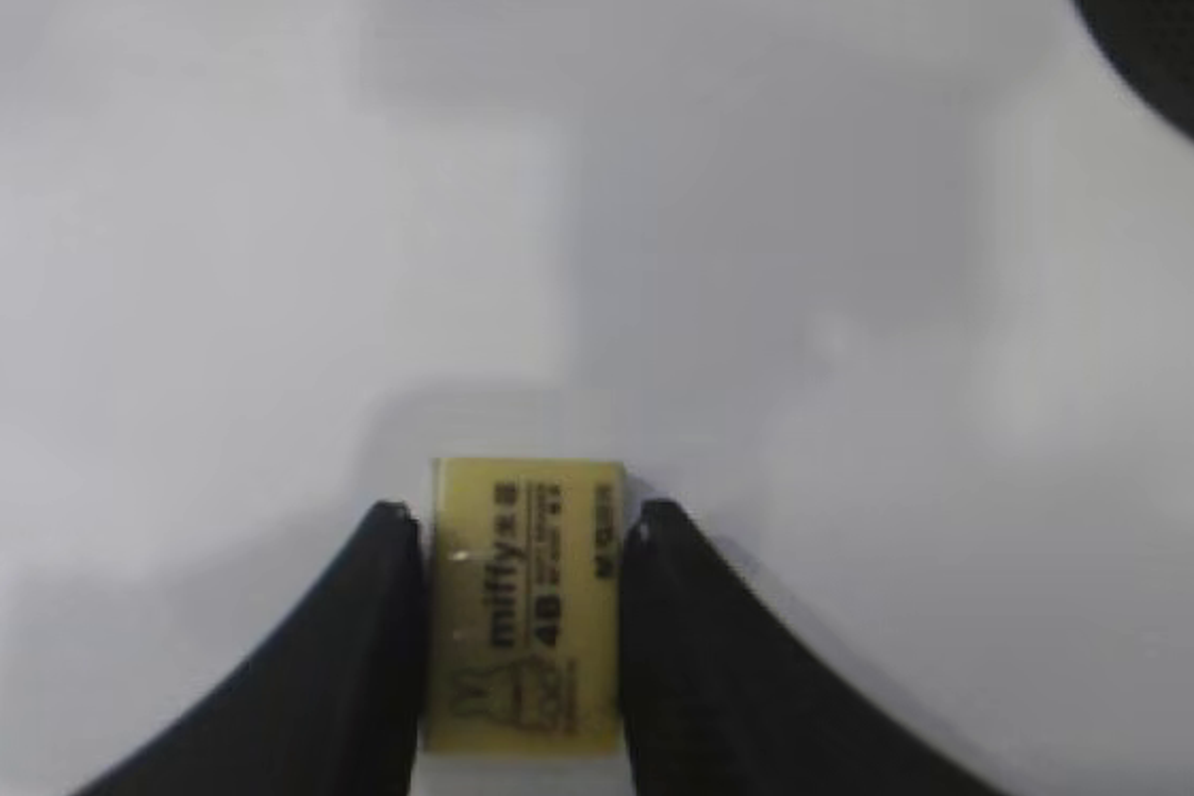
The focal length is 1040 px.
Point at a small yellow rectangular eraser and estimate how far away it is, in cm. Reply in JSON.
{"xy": [524, 601], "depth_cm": 10.8}
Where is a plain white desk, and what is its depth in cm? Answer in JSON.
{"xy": [158, 162], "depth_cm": 13.0}
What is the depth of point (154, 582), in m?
0.122
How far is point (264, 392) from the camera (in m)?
0.127
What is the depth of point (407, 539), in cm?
10.6
